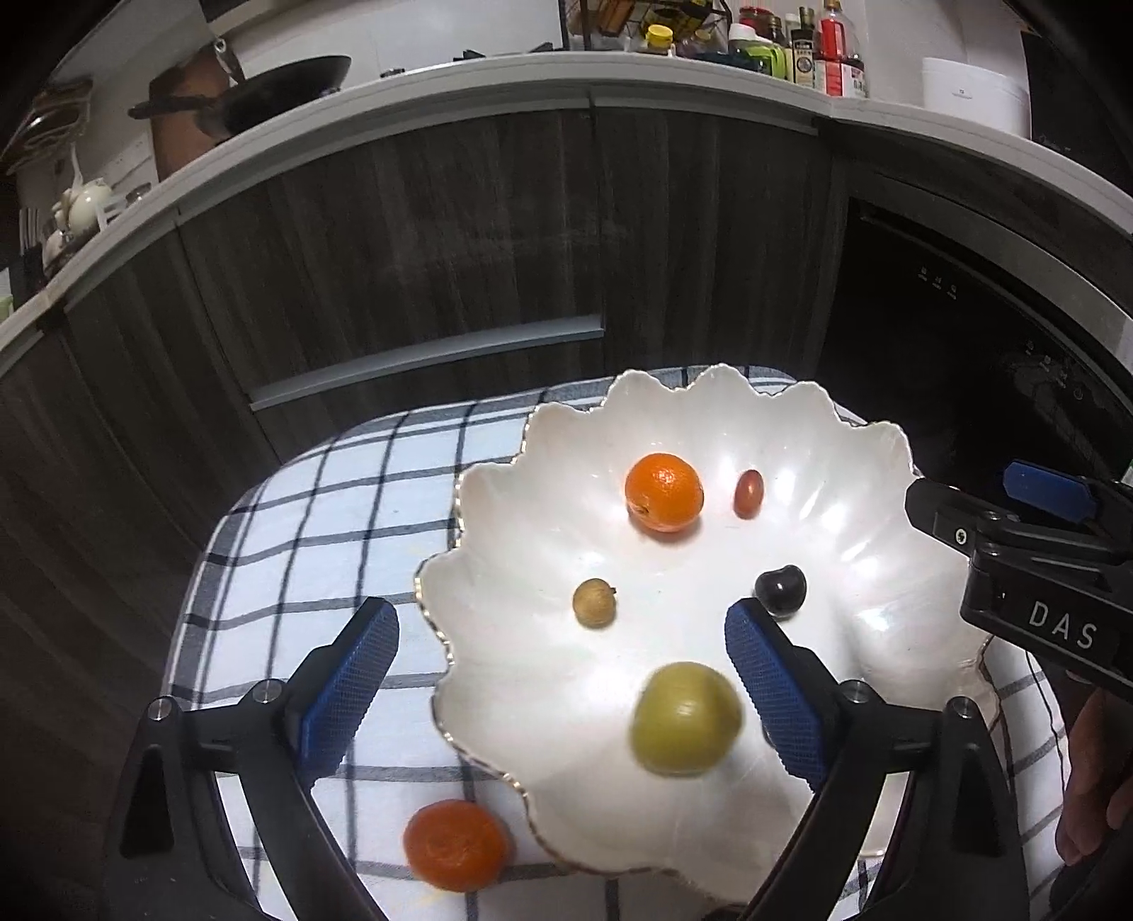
If the camera pans left, does the red oval fruit near x=749, y=494 leave the frame earlier or later than whatever is at the centre right now?
Answer: earlier
Which way does the checked cloth near x=319, y=509 travel if it's shoved outward, away from the photo's middle, right or left?
Answer: left
Cropping away the upper part of the picture bit by bit, which of the red oval fruit near x=749, y=494 or the blurred green fruit near x=685, y=717 is the last to remain?
Answer: the blurred green fruit
Would the brown longan lead if the brown longan and the blurred green fruit near x=685, y=717 got reeled in toward the camera together?
Answer: no
If the dark cherry near x=780, y=591 and the brown longan swapped places, which way would the brown longan have to move across the image, right or left?
Answer: right
From the camera's view, which of the two is not the leftmost: the dark cherry near x=780, y=591 or the brown longan?
Answer: the dark cherry
